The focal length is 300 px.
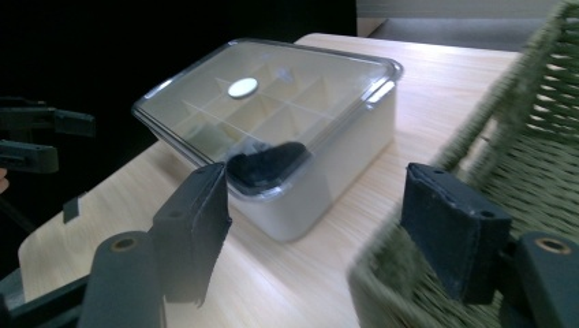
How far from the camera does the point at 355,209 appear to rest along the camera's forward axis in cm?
27.9

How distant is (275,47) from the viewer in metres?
0.410

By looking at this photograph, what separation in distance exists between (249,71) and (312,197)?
0.303 m

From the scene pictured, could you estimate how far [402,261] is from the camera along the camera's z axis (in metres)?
0.157

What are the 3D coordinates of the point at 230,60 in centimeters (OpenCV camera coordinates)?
(-9.2, -16.0, 46.5)

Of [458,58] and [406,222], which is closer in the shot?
[406,222]

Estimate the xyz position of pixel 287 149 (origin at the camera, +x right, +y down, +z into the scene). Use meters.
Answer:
(-0.001, -0.011, 0.245)

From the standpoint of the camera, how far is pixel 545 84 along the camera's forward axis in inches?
9.87

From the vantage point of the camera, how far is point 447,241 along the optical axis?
7.6 centimetres

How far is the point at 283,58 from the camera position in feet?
1.342

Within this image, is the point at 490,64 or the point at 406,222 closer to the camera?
the point at 406,222

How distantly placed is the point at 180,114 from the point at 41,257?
0.246 metres

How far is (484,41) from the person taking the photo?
1501mm

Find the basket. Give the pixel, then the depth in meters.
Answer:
[538,137], 0.272 meters

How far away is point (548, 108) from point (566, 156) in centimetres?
4.4

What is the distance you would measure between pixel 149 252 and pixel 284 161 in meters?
0.175

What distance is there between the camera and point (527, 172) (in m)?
0.249

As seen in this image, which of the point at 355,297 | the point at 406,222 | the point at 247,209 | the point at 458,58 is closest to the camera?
the point at 406,222
